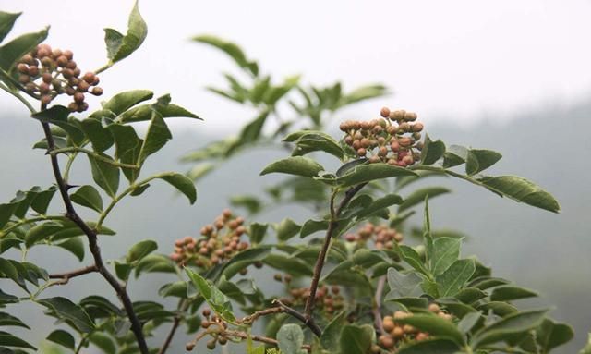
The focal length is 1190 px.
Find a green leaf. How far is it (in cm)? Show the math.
Pixel: (149, 109)
Edges: (119, 115), (202, 119)
Span in the image = sqrt((202 - 119)^2 + (119 - 115)^2) = 83 px
Physical span: about 4.0 cm
Distance = focal length * physical span / span in the image = 1190 * 4.0 / 83 = 57.3 cm
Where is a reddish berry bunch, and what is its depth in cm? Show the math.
Pixel: (386, 138)
Edges: (345, 135), (422, 142)
Span in the image = sqrt((422 - 345)^2 + (142 - 135)^2) = 77 px
Physical span: about 3.7 cm
Distance = focal length * physical span / span in the image = 1190 * 3.7 / 77 = 57.2 cm
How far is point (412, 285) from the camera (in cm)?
54.1
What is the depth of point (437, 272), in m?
0.548
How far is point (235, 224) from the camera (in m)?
0.755
